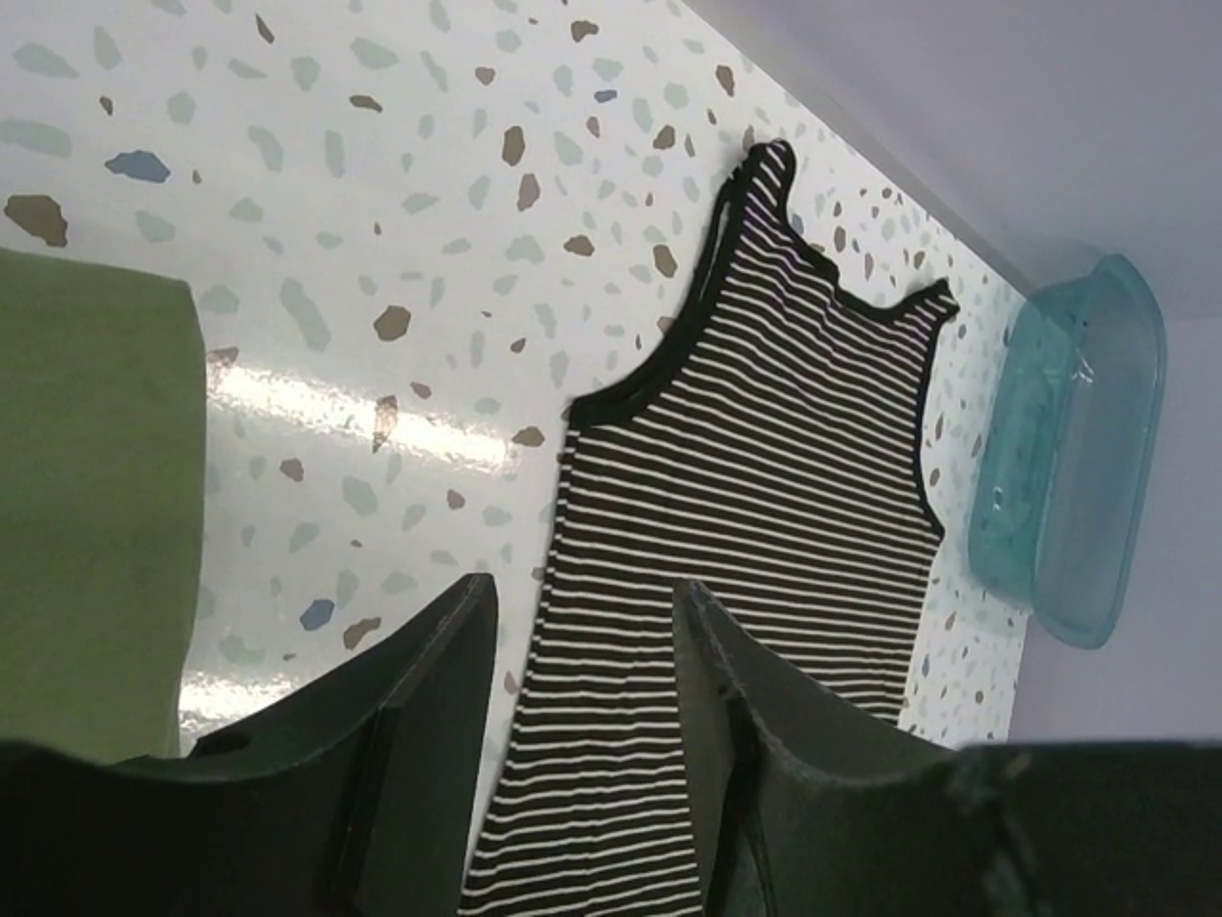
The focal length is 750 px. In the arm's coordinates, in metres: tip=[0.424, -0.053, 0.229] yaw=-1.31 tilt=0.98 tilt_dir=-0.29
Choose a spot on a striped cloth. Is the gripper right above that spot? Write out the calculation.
Striped cloth: at (749, 467)
Where the gripper would land: (287, 497)
Gap right in the image: about 0.293 m
Gap up in the image: about 0.003 m
Image right, in the arm's axes = (cos(yaw), sin(yaw)) = (cos(-1.31), sin(-1.31)) = (0.258, -0.966)
Image up, in the arm's axes = (-sin(yaw), cos(yaw)) = (0.966, 0.258)
Move = gap right * image right + gap up * image up = 0.293 * (0.258, -0.966) + 0.003 * (0.966, 0.258) = (0.078, -0.282) m
Target = tip + move = (0.424, -0.053) + (0.078, -0.282) = (0.502, -0.335) m
Length of the move = sqrt(0.078^2 + (-0.282)^2) = 0.293 m
Lined up (within 0.02 m)? 0.293 >= 0.02, so no
